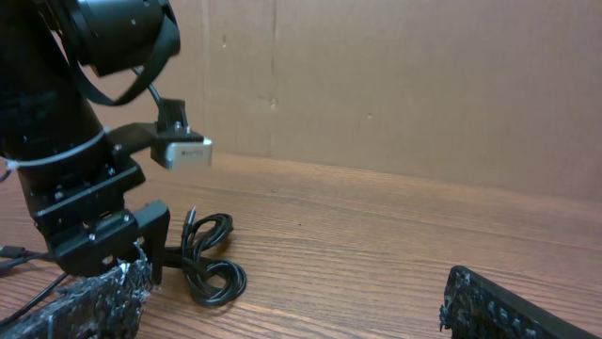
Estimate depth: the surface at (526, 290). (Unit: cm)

~34.8cm.

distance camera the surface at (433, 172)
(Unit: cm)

~60.5cm.

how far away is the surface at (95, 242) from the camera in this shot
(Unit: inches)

~7.3in.

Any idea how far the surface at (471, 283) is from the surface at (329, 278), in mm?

~283mm.

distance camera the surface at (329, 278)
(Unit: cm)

~34.9cm.

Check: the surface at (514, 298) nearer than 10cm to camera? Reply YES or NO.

YES.

